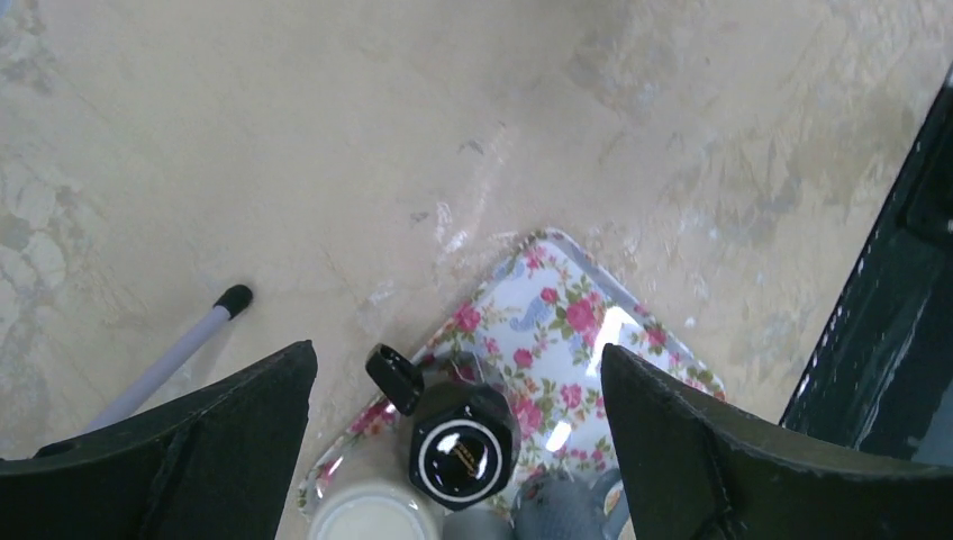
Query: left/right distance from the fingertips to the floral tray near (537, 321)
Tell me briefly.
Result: Maybe 0.051 m right.
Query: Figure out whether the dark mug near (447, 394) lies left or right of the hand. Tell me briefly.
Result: I'm going with left.
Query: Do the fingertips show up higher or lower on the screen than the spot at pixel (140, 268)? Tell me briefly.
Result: The fingertips are lower in the picture.
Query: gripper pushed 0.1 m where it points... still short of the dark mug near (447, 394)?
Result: no
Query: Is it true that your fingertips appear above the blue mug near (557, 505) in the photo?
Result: Yes.
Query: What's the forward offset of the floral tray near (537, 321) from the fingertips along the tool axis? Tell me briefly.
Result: Estimated 0.149 m.
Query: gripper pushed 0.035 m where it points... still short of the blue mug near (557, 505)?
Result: no
